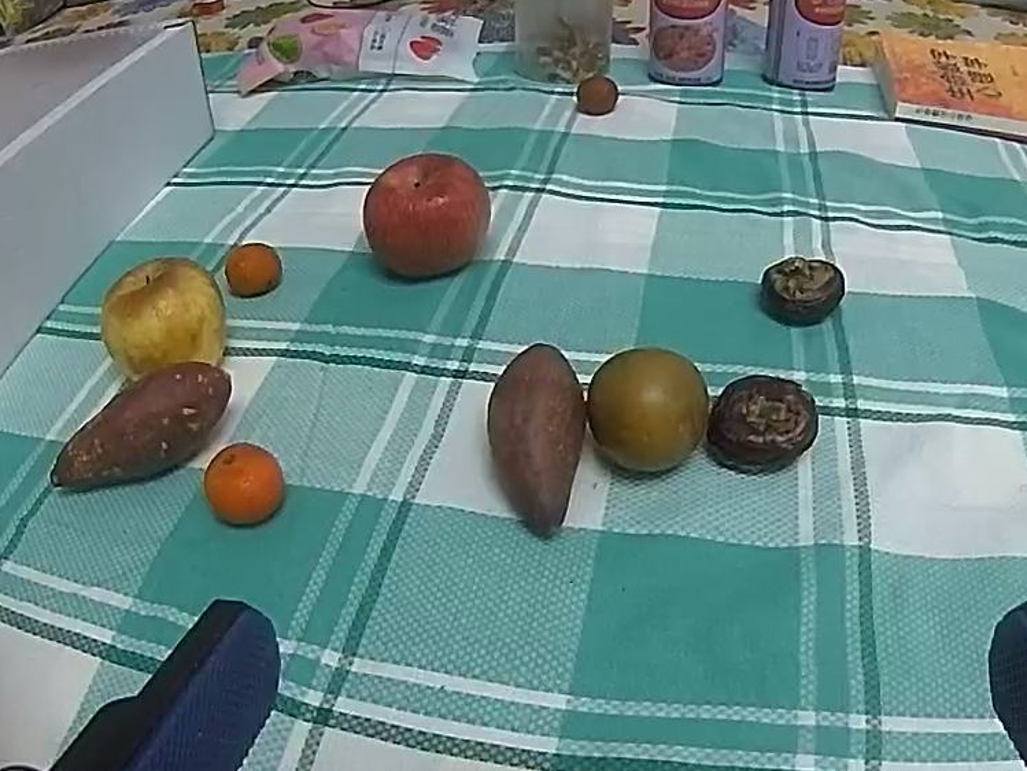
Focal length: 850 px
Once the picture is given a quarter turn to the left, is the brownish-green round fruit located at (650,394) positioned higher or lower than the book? lower
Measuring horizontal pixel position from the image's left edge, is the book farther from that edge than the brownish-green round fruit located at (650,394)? yes
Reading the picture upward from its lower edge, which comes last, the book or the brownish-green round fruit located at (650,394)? the book
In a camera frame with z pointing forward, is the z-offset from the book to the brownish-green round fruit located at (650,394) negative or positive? negative
